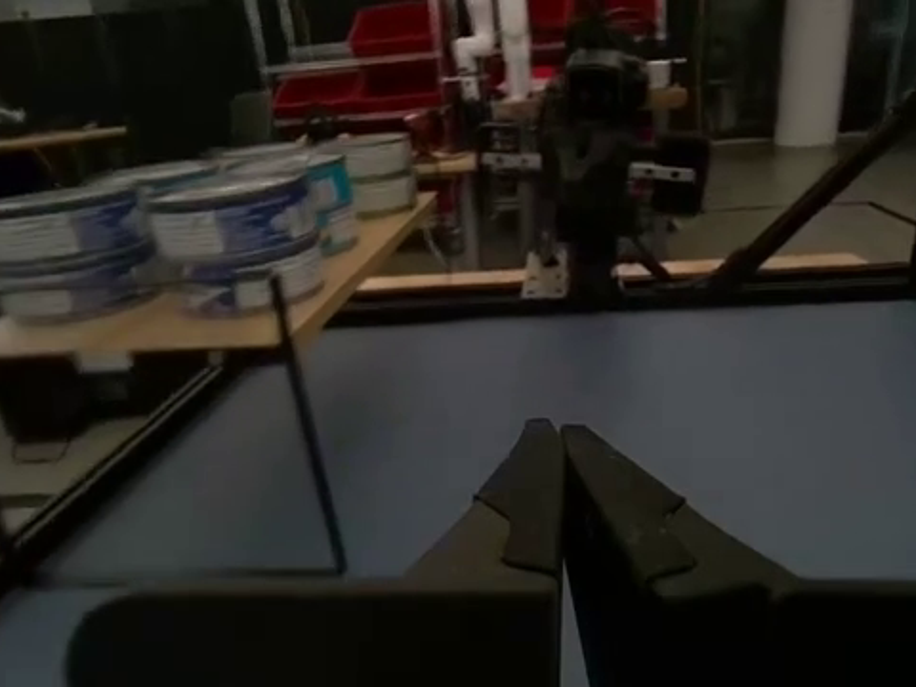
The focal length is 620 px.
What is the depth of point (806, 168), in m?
4.790
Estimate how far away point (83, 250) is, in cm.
33.6
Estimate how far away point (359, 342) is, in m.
0.678
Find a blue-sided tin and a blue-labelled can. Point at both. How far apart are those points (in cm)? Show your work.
Blue-sided tin: pixel (224, 220), depth ≈ 31.0 cm
Blue-labelled can: pixel (228, 289), depth ≈ 32.4 cm
Offset in the image plane ≈ 3.4 cm
Depth offset = 32.4 - 31.0 = 1.4 cm
Distance = sqrt(offset in the image plane^2 + depth offset^2) = sqrt(3.4^2 + 1.4^2) = 3.7 cm
